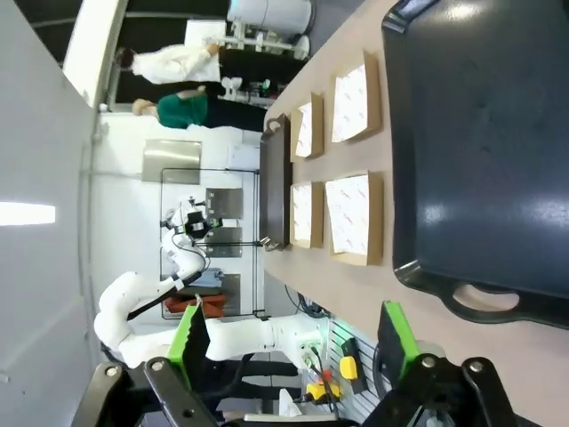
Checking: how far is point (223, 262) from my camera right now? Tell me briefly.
I'd estimate 4.26 meters.
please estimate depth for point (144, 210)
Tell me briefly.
Close to 3.88 meters.
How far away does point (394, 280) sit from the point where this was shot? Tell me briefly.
Roughly 0.43 meters from the viewpoint.
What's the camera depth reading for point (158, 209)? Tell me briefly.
Somewhere near 3.93 meters.
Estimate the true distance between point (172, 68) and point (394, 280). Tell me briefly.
About 2.16 meters apart.
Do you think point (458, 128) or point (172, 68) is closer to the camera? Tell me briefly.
The nearer one is point (458, 128).
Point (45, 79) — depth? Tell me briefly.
I'd say 2.08 meters.
